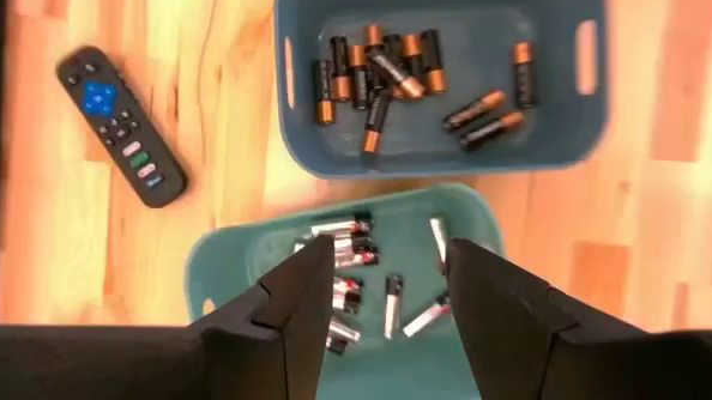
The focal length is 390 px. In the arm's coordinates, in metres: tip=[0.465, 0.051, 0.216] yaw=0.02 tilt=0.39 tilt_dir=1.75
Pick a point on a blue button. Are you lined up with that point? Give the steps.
Blue button: pixel (100, 100)
Where the gripper would land: (389, 221)
Error right in the picture ≈ -0.224 m
Error up in the picture ≈ 0.098 m
Picture right, in the arm's axes = (cos(yaw), sin(yaw)) = (cos(0.02), sin(0.02)) = (1.000, 0.020)
Picture up, in the arm's axes = (-sin(yaw), cos(yaw)) = (-0.020, 1.000)
Move = error right · picture right + error up · picture up = -0.224 · (1.000, 0.020) + 0.098 · (-0.020, 1.000) = (-0.226, 0.094) m
New position = tip + move = (0.465, 0.051) + (-0.226, 0.094) = (0.239, 0.145) m
Distance to move = √((-0.226)² + 0.094²) = 0.245 m
Lined up (within 0.02 m)? 0.245 ≥ 0.02, so no
